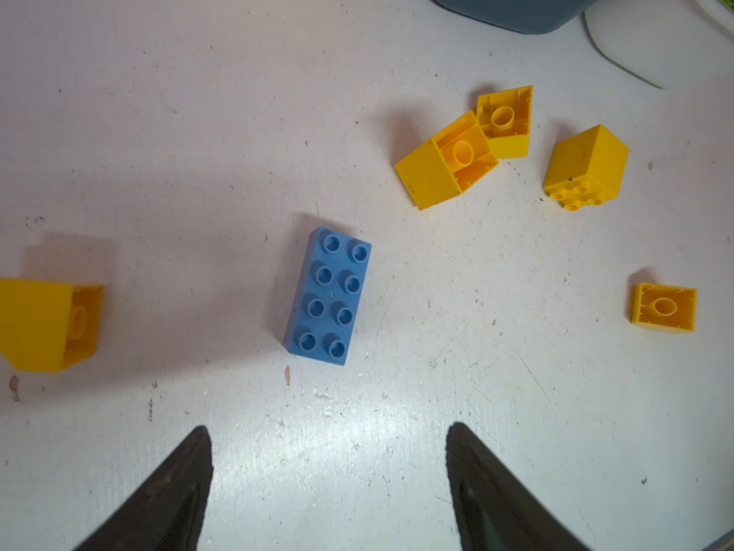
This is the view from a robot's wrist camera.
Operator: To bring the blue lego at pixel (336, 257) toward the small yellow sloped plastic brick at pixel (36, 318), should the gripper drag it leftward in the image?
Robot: Yes.
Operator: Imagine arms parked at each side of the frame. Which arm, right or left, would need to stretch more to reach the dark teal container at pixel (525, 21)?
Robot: Left.
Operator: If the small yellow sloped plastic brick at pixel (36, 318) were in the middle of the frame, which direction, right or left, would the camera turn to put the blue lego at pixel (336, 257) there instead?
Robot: Right.
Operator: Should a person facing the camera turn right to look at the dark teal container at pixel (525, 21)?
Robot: No.
